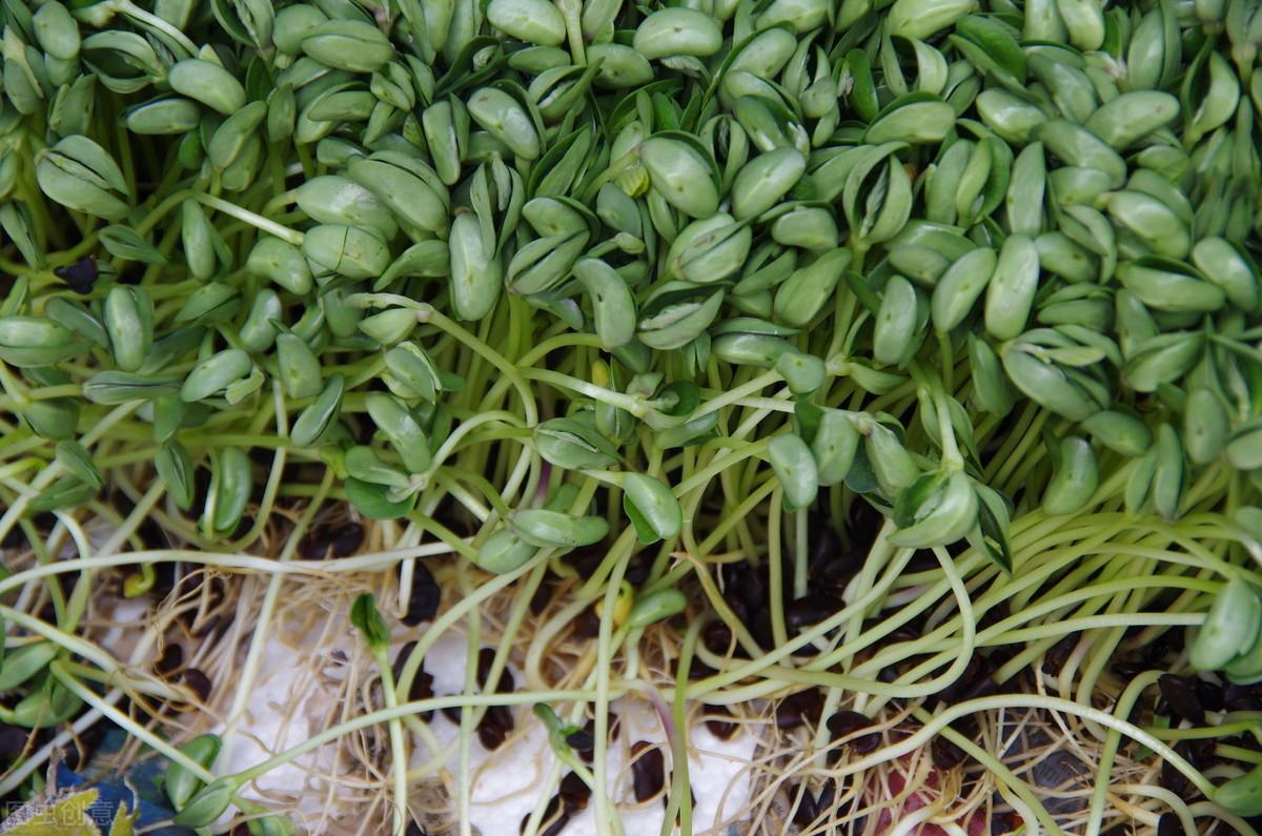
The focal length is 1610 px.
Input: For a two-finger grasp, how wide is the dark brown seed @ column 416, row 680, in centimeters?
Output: 0.6
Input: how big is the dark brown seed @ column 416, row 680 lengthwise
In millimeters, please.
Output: 12
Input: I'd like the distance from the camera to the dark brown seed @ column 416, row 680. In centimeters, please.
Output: 25.3
